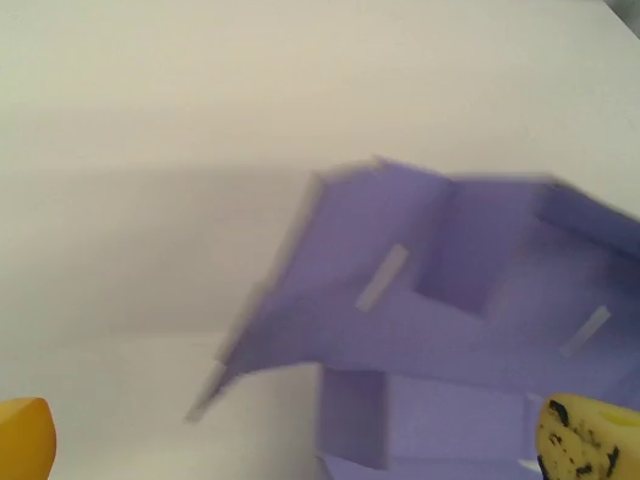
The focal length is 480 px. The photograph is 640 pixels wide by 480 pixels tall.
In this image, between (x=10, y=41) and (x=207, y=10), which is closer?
(x=10, y=41)

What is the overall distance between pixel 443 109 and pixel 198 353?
31.9 cm

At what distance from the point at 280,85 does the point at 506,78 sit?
25.8 cm

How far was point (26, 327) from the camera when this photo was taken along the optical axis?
0.235 m

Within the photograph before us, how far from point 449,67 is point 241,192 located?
0.284 meters

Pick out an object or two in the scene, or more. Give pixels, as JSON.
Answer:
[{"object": "paper box", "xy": [476, 304]}]

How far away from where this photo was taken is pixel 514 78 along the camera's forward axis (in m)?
0.519

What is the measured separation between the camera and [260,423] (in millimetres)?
249

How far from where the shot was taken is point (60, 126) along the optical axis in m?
0.305

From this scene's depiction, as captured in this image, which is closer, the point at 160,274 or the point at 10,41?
the point at 160,274

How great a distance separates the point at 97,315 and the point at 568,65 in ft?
1.886

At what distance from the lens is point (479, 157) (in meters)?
0.428

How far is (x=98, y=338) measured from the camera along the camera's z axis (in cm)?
24.4

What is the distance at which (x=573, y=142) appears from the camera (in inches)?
19.22

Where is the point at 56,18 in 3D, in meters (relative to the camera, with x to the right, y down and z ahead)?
(-0.203, -0.171, 0.356)

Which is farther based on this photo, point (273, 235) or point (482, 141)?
point (482, 141)

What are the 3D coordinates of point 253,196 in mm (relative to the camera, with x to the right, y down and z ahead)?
(-45, -30, 327)

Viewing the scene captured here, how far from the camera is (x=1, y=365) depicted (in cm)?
22.2
